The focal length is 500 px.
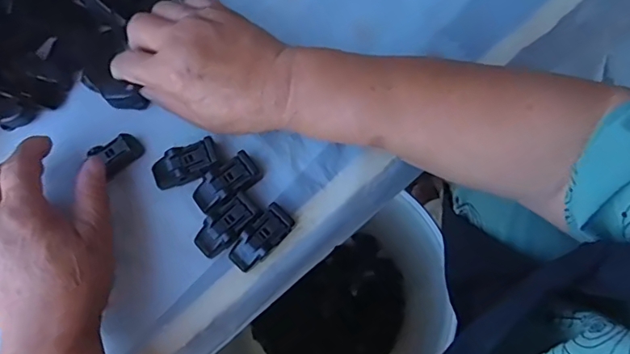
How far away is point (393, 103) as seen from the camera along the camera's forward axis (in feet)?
1.021

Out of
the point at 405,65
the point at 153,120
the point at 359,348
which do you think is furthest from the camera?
the point at 359,348

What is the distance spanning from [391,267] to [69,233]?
596 mm

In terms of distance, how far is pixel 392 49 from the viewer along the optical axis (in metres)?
0.383

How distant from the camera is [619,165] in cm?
26.4

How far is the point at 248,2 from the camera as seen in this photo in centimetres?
40.2

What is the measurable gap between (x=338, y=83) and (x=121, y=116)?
0.175m

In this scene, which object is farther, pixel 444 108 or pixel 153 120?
pixel 153 120

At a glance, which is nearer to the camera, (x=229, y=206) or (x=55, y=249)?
(x=55, y=249)

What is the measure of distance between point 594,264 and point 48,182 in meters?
0.354

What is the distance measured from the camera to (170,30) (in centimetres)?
32.1

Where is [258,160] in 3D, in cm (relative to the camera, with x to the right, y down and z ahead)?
(-4.1, -1.2, 36.6)

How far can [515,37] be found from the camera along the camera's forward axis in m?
0.388

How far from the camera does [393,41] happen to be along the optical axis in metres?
0.387

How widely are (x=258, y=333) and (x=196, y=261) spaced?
1.554ft

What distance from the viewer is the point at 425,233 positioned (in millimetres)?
586

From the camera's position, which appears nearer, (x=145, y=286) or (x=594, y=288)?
(x=594, y=288)

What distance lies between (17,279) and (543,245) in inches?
14.28

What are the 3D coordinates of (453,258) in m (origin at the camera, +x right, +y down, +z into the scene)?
(0.131, 0.077, 0.478)

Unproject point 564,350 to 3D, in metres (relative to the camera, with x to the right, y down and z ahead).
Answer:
(0.123, 0.085, 0.248)

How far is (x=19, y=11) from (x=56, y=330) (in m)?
0.242

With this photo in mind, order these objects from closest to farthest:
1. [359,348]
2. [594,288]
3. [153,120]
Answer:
1. [594,288]
2. [153,120]
3. [359,348]

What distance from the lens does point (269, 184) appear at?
0.364 metres
